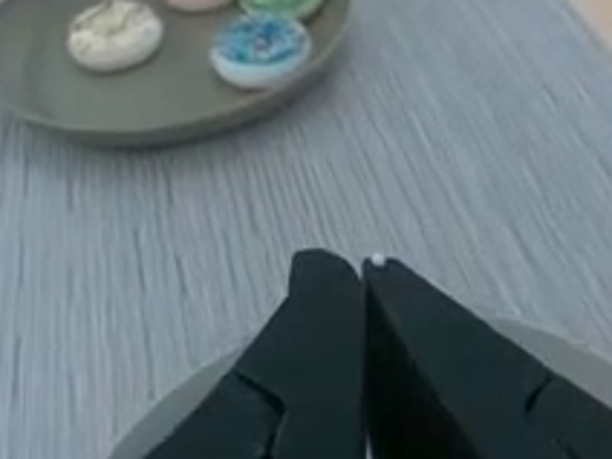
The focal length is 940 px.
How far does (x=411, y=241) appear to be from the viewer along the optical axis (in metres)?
0.374

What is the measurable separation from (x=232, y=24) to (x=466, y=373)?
1.360 feet

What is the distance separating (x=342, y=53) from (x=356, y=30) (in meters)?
0.022

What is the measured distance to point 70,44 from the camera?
486 mm

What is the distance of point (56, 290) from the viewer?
0.372 meters

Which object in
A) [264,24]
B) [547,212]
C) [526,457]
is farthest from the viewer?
[264,24]

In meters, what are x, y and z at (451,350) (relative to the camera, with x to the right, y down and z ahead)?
(0.012, 0.010, 0.082)

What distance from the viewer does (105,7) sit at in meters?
0.502

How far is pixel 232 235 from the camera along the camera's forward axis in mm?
387

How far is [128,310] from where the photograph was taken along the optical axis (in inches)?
14.22

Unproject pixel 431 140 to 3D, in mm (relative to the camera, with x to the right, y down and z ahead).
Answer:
(55, -41, 418)

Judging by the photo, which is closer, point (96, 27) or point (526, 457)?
point (526, 457)

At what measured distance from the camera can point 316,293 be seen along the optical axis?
9.8cm

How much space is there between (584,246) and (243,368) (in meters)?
0.306

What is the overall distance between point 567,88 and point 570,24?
55 mm

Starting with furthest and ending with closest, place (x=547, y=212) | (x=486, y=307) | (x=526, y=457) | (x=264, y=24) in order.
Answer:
1. (x=264, y=24)
2. (x=547, y=212)
3. (x=486, y=307)
4. (x=526, y=457)

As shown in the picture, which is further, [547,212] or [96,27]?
[96,27]

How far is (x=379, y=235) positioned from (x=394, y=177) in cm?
3.5

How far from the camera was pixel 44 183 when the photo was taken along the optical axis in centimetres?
42.1

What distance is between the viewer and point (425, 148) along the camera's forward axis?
1.362 ft

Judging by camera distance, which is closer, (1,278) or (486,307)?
(486,307)

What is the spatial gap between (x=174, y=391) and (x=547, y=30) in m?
0.278

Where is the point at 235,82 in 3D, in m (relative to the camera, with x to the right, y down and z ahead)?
(-0.035, -0.072, 0.449)
